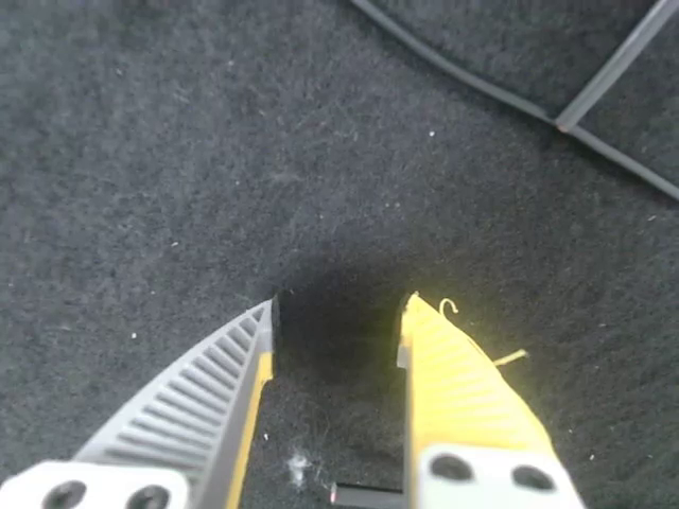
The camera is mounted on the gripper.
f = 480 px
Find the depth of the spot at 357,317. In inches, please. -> 4.9 inches
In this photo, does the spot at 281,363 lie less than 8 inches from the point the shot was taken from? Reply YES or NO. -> YES
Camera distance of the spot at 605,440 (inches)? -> 5.7 inches
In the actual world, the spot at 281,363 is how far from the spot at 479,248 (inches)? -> 2.3 inches
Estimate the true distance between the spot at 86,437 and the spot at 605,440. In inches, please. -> 5.9 inches
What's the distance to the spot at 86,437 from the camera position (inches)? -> 5.2 inches
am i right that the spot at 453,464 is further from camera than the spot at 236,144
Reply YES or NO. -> NO
